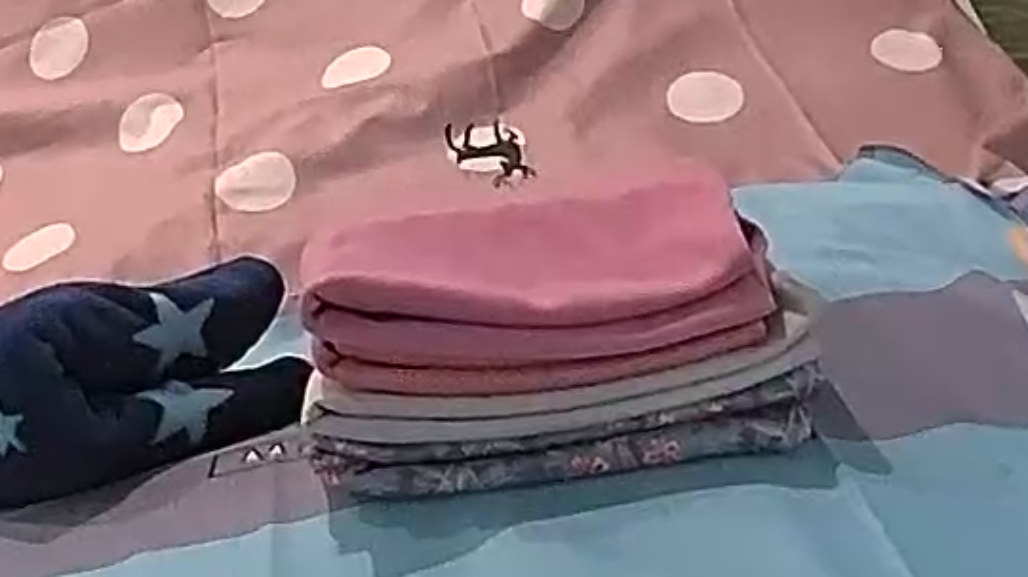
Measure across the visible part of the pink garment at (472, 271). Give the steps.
Physical span ≈ 19.0 cm
Edges: (303, 297), (747, 230)
Span in the image = √((747 - 303)² + (297 - 230)²) = 449 px
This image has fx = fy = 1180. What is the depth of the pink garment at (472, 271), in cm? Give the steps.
Depth = focal length × physical span / span in the image = 1180 × 19.0 / 449 = 49.9 cm
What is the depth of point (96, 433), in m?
0.540
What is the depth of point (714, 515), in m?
0.467
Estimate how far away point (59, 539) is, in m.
0.512
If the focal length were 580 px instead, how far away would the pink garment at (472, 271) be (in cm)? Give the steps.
Depth = focal length × physical span / span in the image = 580 × 19.0 / 449 = 24.5 cm
